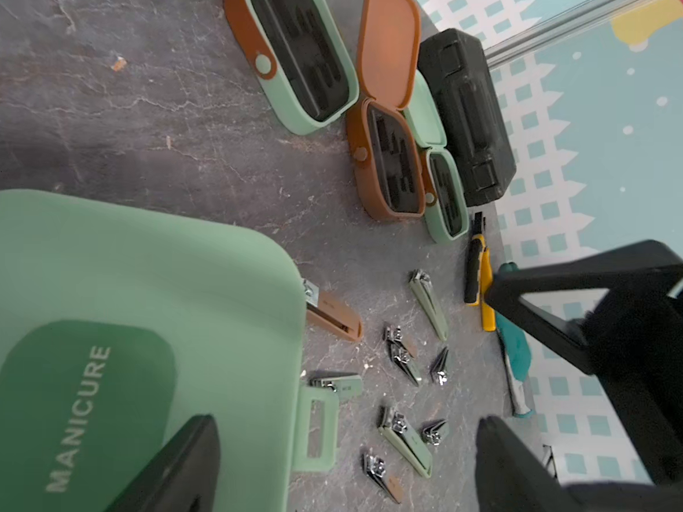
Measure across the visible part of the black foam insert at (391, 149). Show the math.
Physical size ≈ 9.5 cm
Edge pixels: (385, 113), (404, 212)
Size in pixels = sqrt((404 - 385)^2 + (212 - 113)^2) = 101 px
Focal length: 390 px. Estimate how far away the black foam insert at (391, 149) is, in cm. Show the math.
Distance from the camera = focal length * physical size / size in pixels = 390 * 9.5 / 101 = 36.7 cm
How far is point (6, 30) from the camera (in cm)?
15.0
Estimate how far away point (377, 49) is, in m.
0.362
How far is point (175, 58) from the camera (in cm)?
21.2
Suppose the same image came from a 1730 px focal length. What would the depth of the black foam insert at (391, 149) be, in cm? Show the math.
Distance from the camera = focal length * physical size / size in pixels = 1730 * 9.5 / 101 = 162.7 cm
